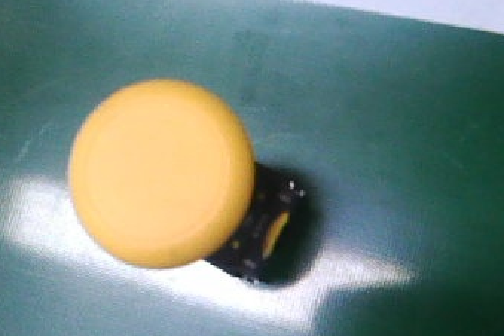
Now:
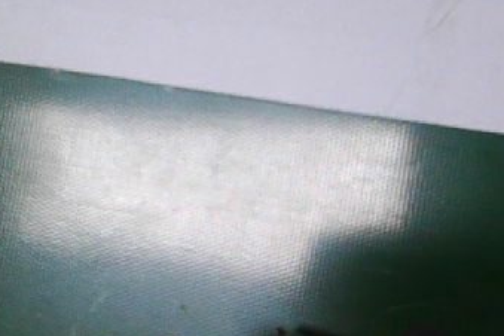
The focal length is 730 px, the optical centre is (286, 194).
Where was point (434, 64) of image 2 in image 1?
[478, 8]
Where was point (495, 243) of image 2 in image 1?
out of view
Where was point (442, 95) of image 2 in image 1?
hidden
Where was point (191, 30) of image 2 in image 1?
out of view
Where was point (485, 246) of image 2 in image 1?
out of view
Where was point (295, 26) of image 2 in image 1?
out of view
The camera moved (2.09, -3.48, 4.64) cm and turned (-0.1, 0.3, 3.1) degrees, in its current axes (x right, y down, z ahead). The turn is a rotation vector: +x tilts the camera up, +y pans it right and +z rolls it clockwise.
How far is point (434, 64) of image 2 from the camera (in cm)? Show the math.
In image 1: (478, 8)
Lens distortion: small
Without the rotation = (478, 8) rotated by (0.1, -0.3, -3.1) degrees = (464, -3)
Disparity in y = -3 - 64 = -67 px
Pixels from centre = -3 - 194 = -197 px
Depth = (focal length · move down - pixels from centre · move ahead) / disparity = (730 · (-3.48) - (-197) · 4.64) / (-67) = (-2540.4 - (-914.08)) / (-67) = -1626.32 / (-67) = 24.3 cm
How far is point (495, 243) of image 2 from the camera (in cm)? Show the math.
In image 1: out of view, so can't triangulate
Depth ≈ 16.3 cm
